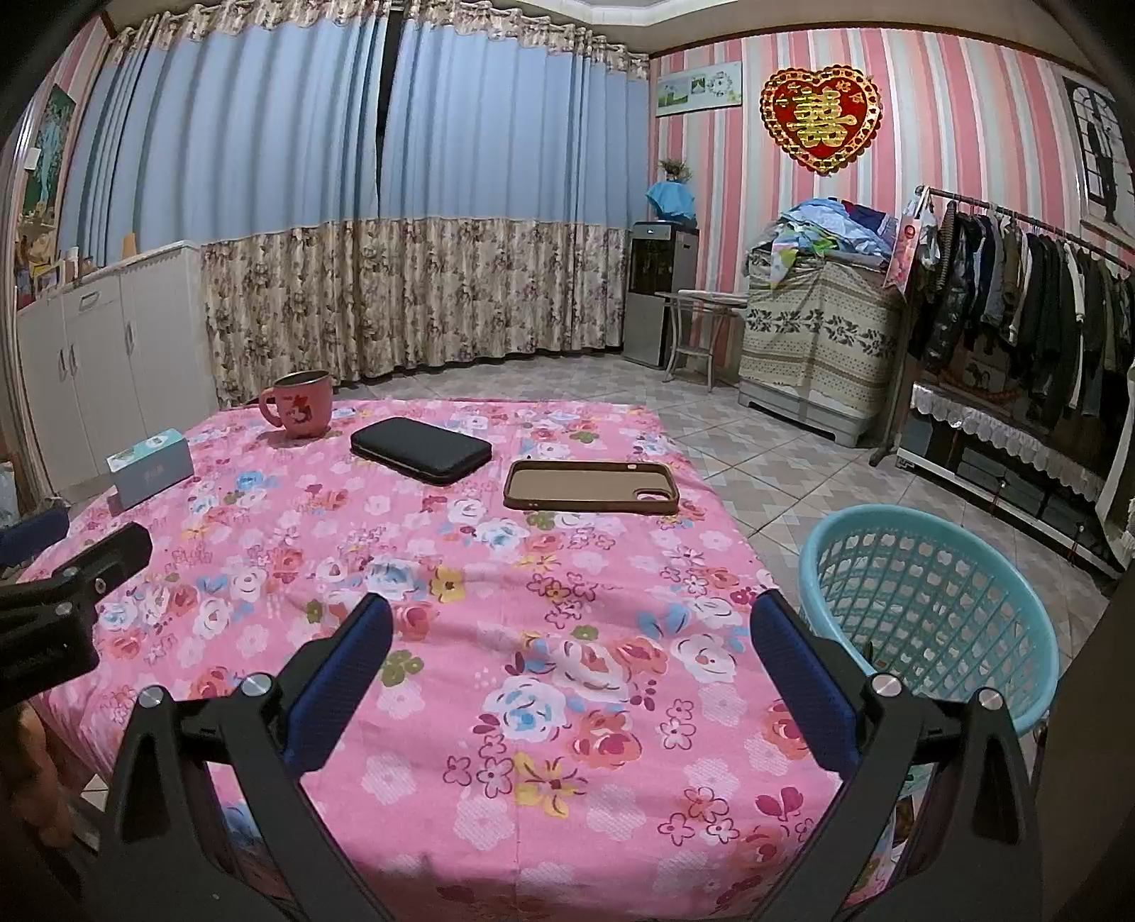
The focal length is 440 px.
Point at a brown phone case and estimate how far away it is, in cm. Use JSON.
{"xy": [591, 486], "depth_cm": 39.0}
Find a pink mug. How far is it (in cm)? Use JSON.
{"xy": [302, 405], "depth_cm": 44.1}
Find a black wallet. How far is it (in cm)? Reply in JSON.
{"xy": [421, 448], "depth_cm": 41.4}
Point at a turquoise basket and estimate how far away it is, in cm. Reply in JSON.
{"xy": [930, 610], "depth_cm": 29.8}
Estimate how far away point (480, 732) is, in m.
0.169
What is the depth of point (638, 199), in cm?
278.7
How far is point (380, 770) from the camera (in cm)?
14.3
